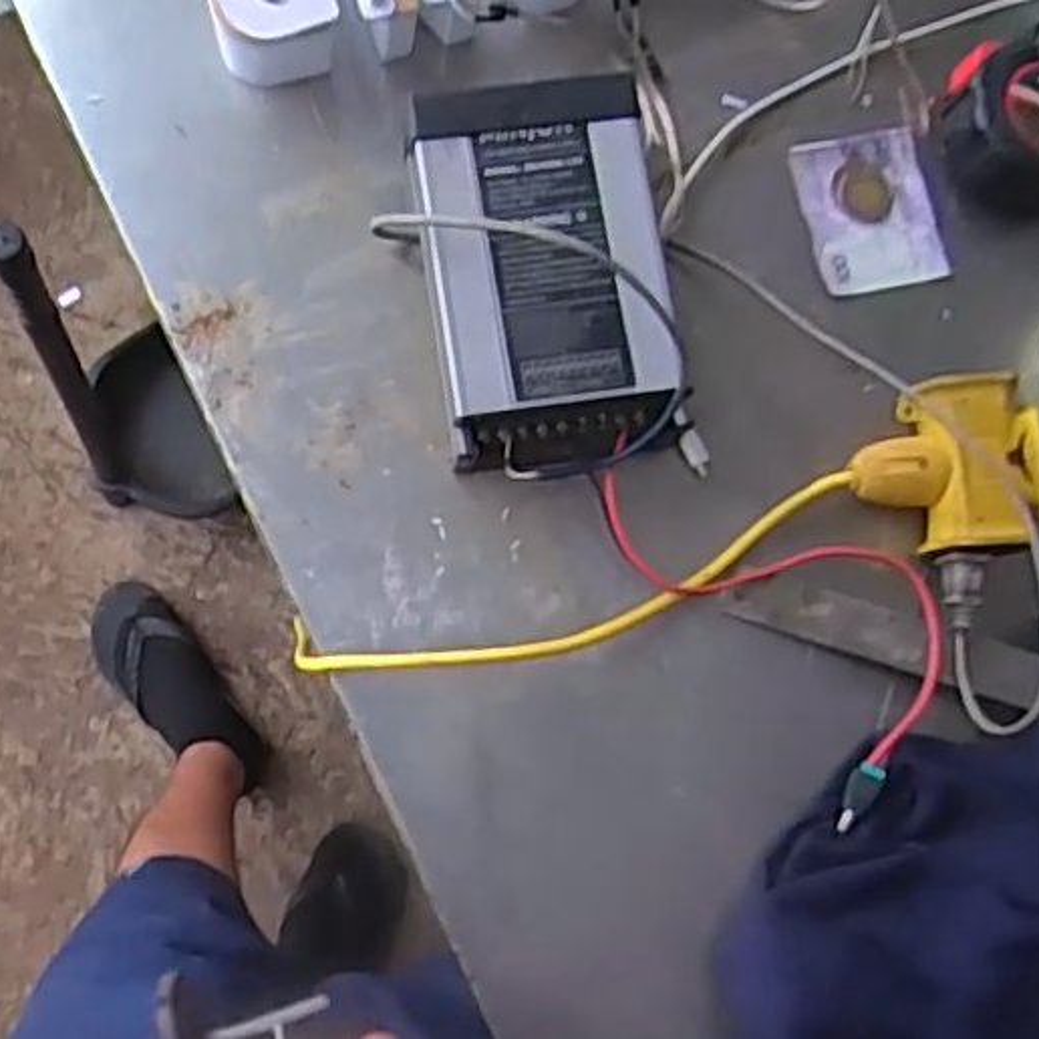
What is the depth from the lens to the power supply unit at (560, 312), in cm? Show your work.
Edge pixels: (515, 84), (575, 464)
Physical size across the line of sight ≈ 18.8 cm
Size in pixels = sqrt((575 - 515)^2 + (464 - 84)^2) = 385 px
Focal length ≈ 1150 px
Distance from the camera = focal length * physical size / size in pixels = 1150 * 18.8 / 385 = 56.2 cm
